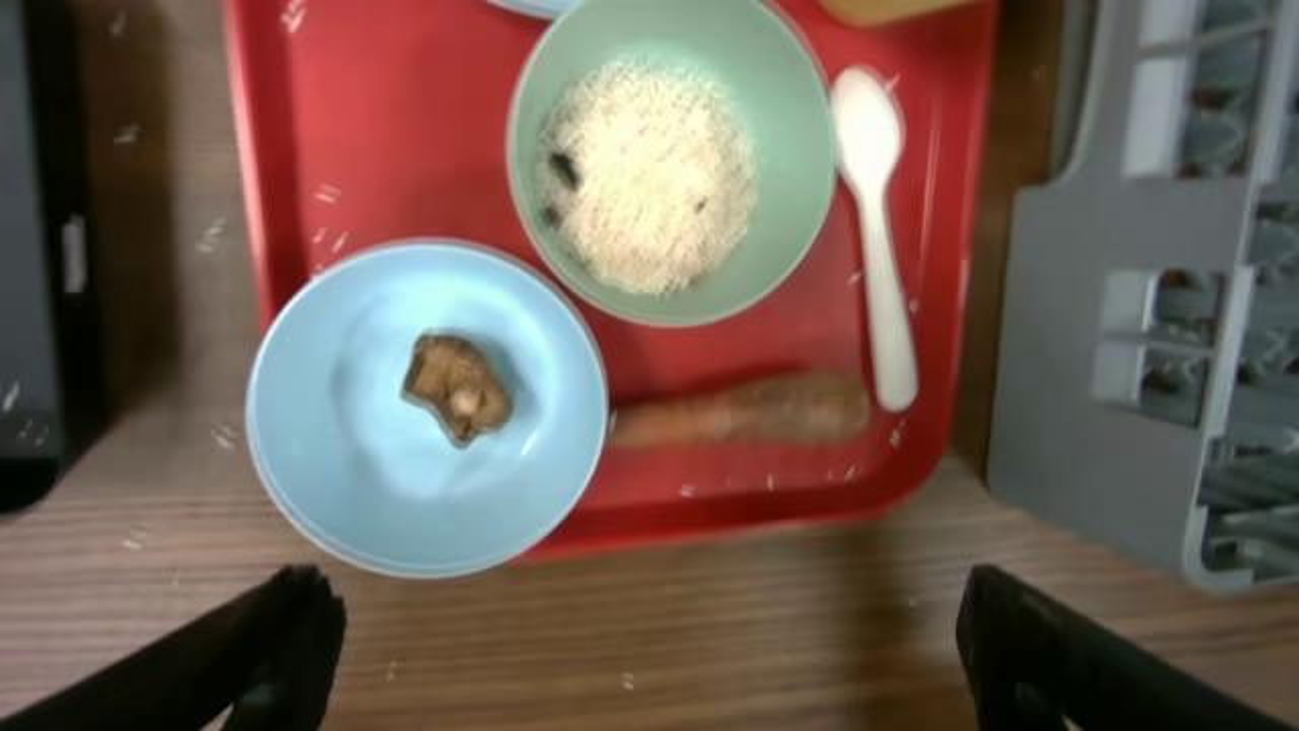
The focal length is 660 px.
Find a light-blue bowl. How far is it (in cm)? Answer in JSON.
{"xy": [421, 508], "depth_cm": 26.0}
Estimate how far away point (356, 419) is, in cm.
25.8
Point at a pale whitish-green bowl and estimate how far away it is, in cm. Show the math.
Location: (723, 37)
Opposite edges: (508, 163), (835, 163)
Size in the image = 835 - 508 = 327 px
True size ≈ 11.9 cm
Depth = focal length × true size / size in the image = 660 × 11.9 / 327 = 24.0 cm
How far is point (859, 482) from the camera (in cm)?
33.0
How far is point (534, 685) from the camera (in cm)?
31.2
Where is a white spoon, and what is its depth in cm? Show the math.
Location: (867, 114)
Opposite edges: (860, 68), (907, 406)
Size in the image = √((907 - 860)² + (406 - 68)²) = 341 px
True size ≈ 15.6 cm
Depth = focal length × true size / size in the image = 660 × 15.6 / 341 = 30.2 cm
